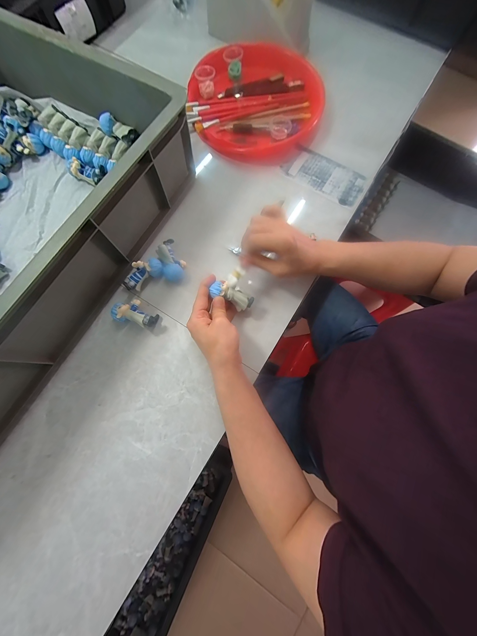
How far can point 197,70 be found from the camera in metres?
0.433

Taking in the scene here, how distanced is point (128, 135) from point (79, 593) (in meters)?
0.620

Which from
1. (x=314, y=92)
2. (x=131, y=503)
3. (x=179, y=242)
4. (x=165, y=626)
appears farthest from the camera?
(x=165, y=626)

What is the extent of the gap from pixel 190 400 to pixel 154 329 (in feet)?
0.378

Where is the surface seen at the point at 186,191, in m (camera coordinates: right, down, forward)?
(-0.092, -0.223, 0.409)

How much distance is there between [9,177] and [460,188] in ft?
3.733

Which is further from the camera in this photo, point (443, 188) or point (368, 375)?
point (443, 188)

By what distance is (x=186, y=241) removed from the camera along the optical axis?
39.0cm

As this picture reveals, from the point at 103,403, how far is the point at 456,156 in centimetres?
102.8

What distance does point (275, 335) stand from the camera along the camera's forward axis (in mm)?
349

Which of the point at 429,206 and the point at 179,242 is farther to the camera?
the point at 429,206

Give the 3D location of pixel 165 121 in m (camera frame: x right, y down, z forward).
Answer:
(-0.090, -0.242, 0.287)

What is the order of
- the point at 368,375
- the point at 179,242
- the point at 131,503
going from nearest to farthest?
the point at 368,375 → the point at 131,503 → the point at 179,242

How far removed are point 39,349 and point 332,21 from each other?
90.1 centimetres

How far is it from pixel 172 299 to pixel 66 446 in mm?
239

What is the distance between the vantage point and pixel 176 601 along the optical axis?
0.740 meters

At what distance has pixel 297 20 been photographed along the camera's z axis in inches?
18.51

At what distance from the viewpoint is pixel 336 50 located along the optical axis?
1.932 feet

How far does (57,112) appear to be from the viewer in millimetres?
404

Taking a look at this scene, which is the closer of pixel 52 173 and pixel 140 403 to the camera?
pixel 140 403

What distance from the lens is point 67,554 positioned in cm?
27.3

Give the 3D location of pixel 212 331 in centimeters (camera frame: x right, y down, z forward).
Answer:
(-3.1, 1.7, 27.8)

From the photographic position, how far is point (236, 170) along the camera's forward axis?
0.420 m
